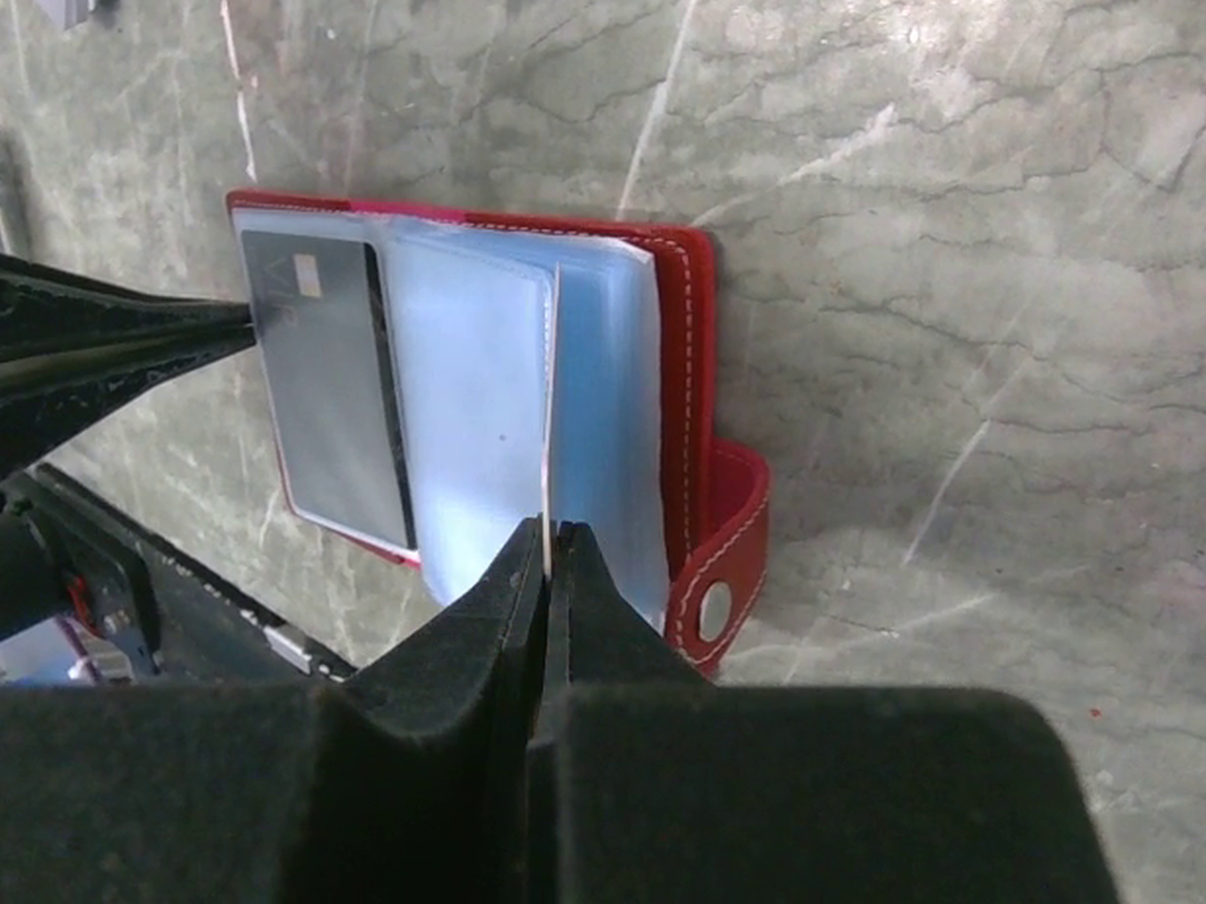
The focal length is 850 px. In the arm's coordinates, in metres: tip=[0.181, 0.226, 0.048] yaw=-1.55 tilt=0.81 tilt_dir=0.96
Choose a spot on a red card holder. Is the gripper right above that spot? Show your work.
Red card holder: pixel (714, 473)
Spot straight below the gripper: (624, 494)
Offset right in the image ~ 0.011 m
Offset up in the image ~ 0.003 m
Image right, in the arm's axes = (cos(yaw), sin(yaw)) = (cos(-1.55), sin(-1.55)) = (0.021, -1.000)
Image up, in the arm's axes = (-sin(yaw), cos(yaw)) = (1.000, 0.021)
Move = offset right * image right + offset up * image up = 0.011 * (0.021, -1.000) + 0.003 * (1.000, 0.021) = (0.003, -0.011) m
Target = tip + move = (0.181, 0.226) + (0.003, -0.011) = (0.184, 0.215) m
Length of the move = sqrt(0.003**2 + (-0.011)**2) = 0.011 m
Lined up (within 0.02 m)? 0.011 < 0.02, so yes
